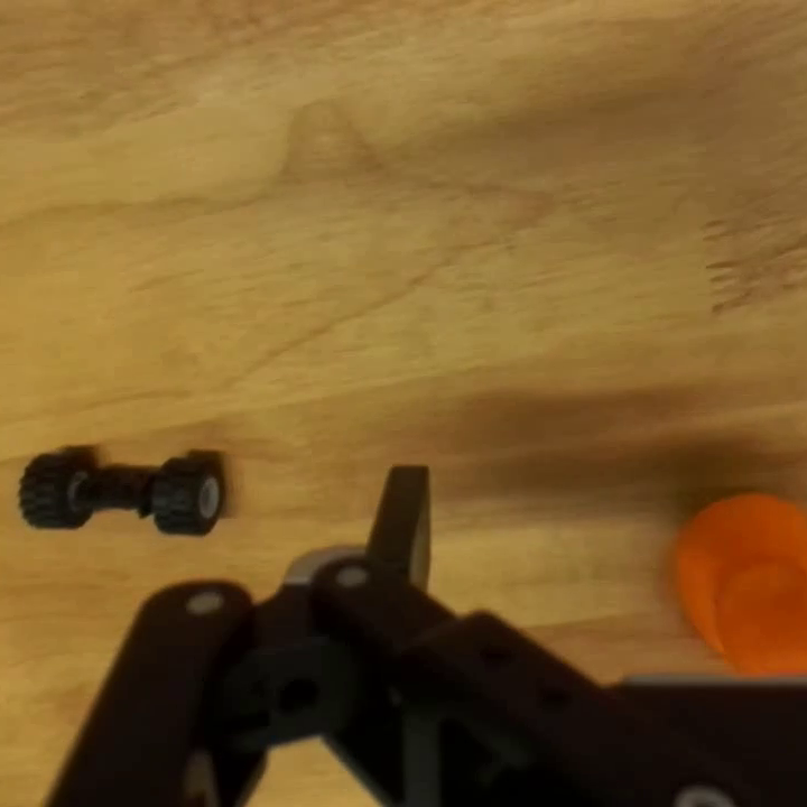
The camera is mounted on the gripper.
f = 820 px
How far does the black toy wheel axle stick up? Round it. 2 cm
